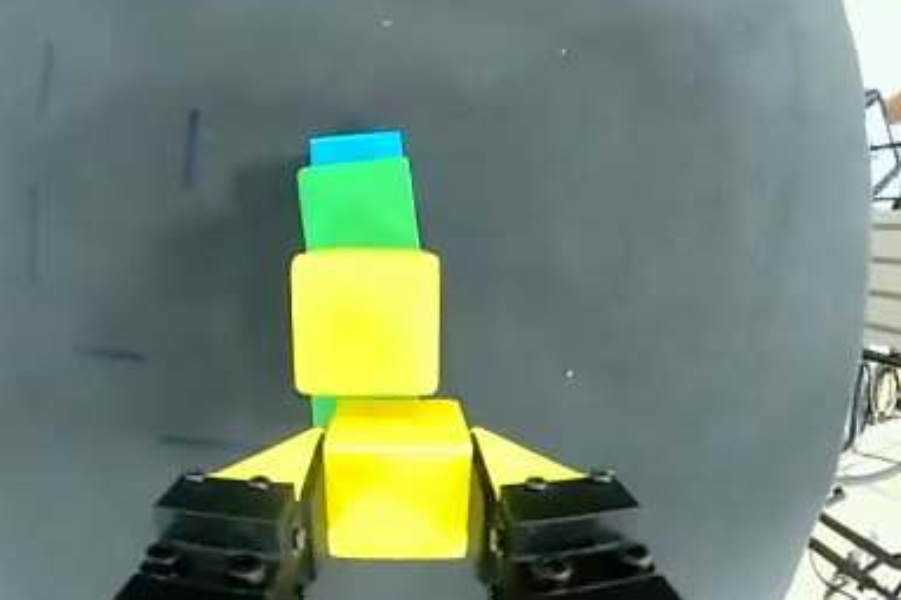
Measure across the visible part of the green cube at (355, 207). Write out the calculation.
Physical span ~ 2.9 cm
Edges: (303, 213), (413, 202)
Span in pixels = sqrt((413 - 303)**2 + (213 - 202)**2) = 111 px
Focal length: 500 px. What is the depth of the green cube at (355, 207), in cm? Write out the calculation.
Depth = focal length * physical span / span in pixels = 500 * 2.9 / 111 = 13.1 cm
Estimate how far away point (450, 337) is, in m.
0.193
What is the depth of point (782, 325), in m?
0.200
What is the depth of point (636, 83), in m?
0.193
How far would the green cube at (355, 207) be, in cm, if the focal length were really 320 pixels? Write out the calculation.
Depth = focal length * physical span / span in pixels = 320 * 2.9 / 111 = 8.4 cm
